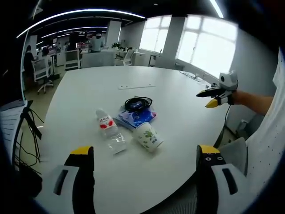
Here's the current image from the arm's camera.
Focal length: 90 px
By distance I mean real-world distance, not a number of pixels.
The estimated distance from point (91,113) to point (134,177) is 11.8 inches.
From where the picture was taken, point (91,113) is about 14.0 inches away.
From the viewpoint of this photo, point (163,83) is 31.9 inches away.
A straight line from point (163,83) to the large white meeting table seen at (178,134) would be 21.6 inches long.
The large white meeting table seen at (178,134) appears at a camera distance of 14.3 inches.
